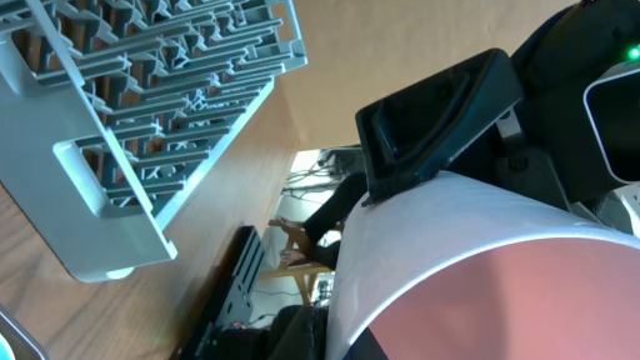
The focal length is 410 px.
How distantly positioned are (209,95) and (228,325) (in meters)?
0.29

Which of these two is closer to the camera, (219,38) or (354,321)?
(354,321)

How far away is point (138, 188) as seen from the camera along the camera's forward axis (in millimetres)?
280

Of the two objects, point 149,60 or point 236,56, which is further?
point 236,56

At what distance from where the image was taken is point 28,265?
0.30 m

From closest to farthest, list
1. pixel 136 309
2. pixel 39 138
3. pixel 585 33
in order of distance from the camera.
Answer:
pixel 585 33 < pixel 39 138 < pixel 136 309

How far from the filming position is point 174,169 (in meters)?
0.41

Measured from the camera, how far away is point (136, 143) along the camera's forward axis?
1.346ft

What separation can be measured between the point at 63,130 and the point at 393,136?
0.708 feet

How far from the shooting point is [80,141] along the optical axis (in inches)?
10.47

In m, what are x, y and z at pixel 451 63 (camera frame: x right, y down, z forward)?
(0.254, -0.225, 0.779)

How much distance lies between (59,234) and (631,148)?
1.171 ft

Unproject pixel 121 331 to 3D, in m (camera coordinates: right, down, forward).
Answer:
(-0.188, 0.144, 0.383)

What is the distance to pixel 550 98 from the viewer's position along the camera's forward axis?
0.543 feet

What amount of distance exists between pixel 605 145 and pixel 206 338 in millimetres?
451

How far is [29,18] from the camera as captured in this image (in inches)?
8.92

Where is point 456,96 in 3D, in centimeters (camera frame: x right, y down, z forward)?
(4.7, -2.9, 13.9)

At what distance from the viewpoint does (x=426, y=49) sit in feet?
2.53

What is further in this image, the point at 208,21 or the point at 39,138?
the point at 208,21

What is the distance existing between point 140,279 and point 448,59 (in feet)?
2.14

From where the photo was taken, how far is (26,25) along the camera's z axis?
22.8 centimetres

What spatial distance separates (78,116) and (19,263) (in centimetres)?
13.2

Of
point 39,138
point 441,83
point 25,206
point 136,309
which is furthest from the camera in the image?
point 136,309
